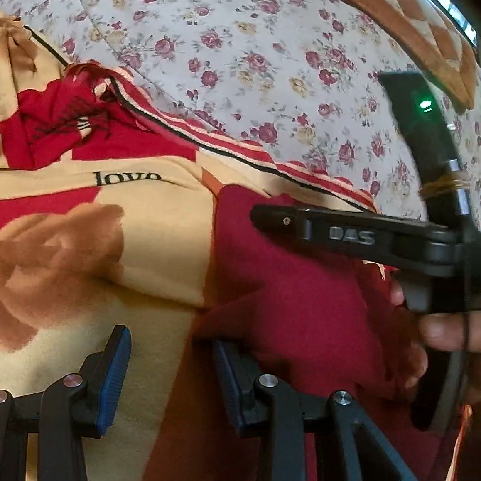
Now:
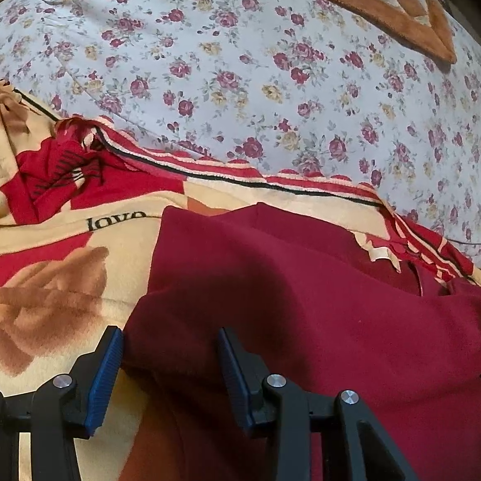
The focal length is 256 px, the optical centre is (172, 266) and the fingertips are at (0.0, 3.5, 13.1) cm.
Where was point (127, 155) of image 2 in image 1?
[141, 113]
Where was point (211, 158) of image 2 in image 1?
[224, 134]
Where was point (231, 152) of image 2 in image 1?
[245, 132]
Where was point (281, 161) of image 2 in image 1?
[293, 152]
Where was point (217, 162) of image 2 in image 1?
[230, 138]
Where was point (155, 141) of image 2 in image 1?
[171, 104]
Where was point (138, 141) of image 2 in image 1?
[153, 101]
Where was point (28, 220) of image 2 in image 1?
[23, 165]
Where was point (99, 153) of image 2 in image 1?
[108, 106]
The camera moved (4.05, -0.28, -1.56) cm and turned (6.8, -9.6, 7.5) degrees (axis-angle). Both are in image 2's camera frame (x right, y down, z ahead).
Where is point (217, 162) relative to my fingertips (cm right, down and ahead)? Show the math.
Match in image 1: (230, 138)
Lens distortion: large, but it has little effect on this depth
Corrected for the turn = (230, 138) rotated by (-6.8, 9.6, -7.5) degrees = (257, 160)
Parallax in x = 257 - 217 = 40 px
Pixels from centre = 257 - 172 = 85 px
Depth = (focal length · move right - pixels from centre · move ahead) / parallax = (256 · 4.05 - 85 · (-1.56)) / 40 = (1036.8 - (-132.6)) / 40 = 1169.4 / 40 = 29.2 cm
Right of the camera ≈ 5.6 cm
Down from the camera ≈ -12.8 cm
From the fingertips = (right, down, depth) - fingertips = (5.6, -12.8, 29.2) - (0.0, 3.5, 13.1) = (5.6, -16.3, 16.1) cm
Would closing now pinch that exact spot? no
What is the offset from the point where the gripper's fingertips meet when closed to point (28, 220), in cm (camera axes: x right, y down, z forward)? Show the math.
Match in image 1: (23, 165)
Lens distortion: too large to triangulate
Estimated depth ≈ 23.7 cm
Right of the camera ≈ -15.1 cm
Down from the camera ≈ -4.9 cm
From the fingertips = (right, down, depth) - fingertips = (-15.1, -4.9, 23.7) - (0.0, 3.5, 13.1) = (-15.1, -8.4, 10.6) cm
Would closing now pinch that exact spot? no
